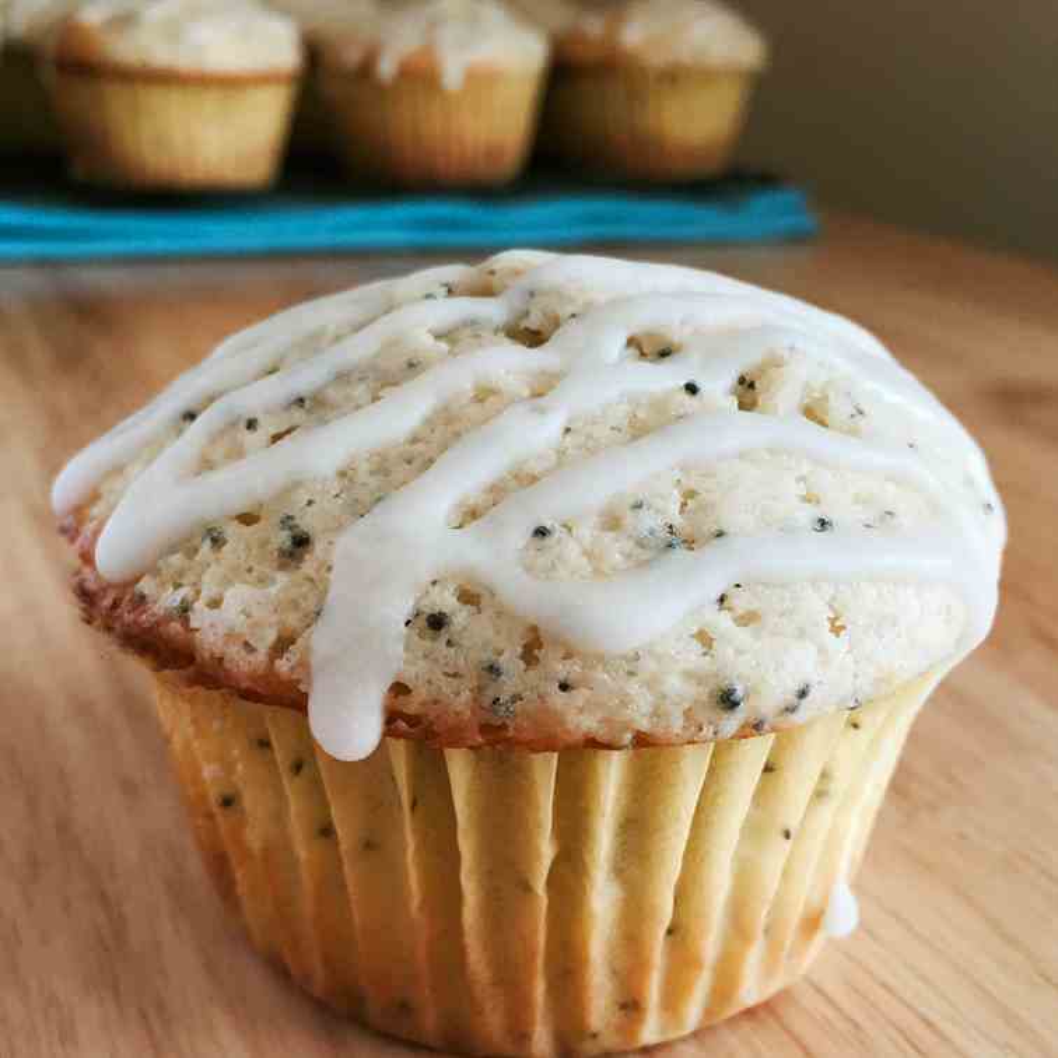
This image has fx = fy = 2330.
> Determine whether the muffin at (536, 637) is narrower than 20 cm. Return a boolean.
true
